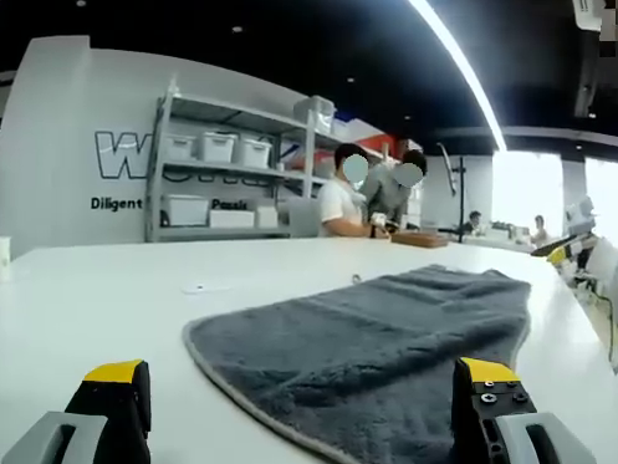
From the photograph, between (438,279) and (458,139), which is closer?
(438,279)

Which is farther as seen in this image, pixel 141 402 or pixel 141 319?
pixel 141 319

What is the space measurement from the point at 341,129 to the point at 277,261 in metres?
2.909

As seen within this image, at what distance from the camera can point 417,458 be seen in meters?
0.096

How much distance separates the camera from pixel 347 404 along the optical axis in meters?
0.152

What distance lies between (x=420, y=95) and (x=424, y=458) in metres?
4.492

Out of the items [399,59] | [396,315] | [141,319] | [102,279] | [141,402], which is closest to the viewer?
[141,402]

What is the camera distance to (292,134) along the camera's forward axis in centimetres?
307.7

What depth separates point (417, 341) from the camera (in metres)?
0.215

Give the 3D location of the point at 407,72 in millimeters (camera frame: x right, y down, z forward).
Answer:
(1352, -2186, 2949)

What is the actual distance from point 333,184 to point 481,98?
2.800m

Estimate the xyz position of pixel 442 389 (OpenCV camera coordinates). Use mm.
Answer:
(108, 123, 162)

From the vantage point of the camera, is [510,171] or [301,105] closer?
[301,105]

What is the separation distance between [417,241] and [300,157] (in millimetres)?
2314

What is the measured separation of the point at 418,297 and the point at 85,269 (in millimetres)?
682

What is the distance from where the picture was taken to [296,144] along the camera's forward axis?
335.2 centimetres

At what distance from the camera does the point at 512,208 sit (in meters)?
4.783

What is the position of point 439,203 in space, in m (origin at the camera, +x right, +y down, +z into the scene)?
(3.213, -0.737, 5.914)

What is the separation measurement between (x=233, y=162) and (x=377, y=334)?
2.399 m

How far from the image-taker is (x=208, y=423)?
12.4cm

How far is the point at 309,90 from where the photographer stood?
342.9 cm

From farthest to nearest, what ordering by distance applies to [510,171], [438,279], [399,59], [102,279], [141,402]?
[510,171] → [399,59] → [438,279] → [102,279] → [141,402]

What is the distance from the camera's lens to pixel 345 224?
5.227 feet
